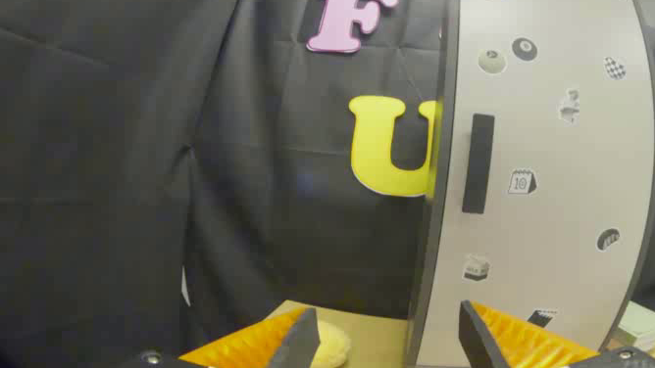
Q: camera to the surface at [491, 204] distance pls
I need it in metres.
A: about 0.421 metres
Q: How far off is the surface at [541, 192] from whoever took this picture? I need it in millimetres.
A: about 395 millimetres
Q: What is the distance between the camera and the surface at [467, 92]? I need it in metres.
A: about 0.415 metres
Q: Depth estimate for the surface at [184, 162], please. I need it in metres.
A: about 0.988 metres
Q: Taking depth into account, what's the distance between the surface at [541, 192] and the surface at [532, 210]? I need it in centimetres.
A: about 3.6 centimetres
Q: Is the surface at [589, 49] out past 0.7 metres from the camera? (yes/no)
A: no
